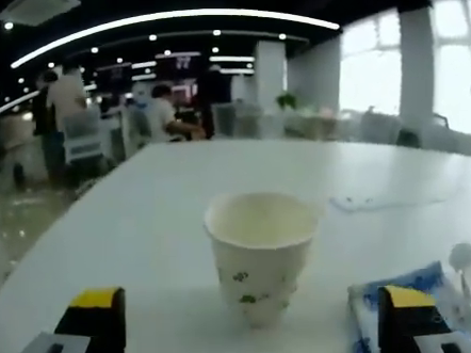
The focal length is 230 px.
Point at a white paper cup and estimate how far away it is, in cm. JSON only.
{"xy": [263, 259], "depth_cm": 11.5}
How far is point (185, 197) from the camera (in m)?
0.348
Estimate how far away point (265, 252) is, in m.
0.113
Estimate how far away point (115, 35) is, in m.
3.327
